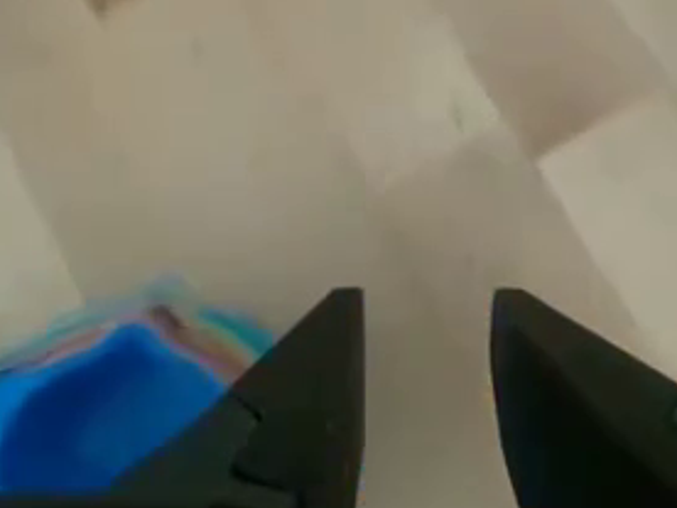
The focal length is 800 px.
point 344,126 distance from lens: 24.7cm
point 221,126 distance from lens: 25.3cm
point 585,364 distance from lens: 8.0cm
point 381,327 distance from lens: 24.3cm
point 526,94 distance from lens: 24.0cm
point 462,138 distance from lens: 24.2cm
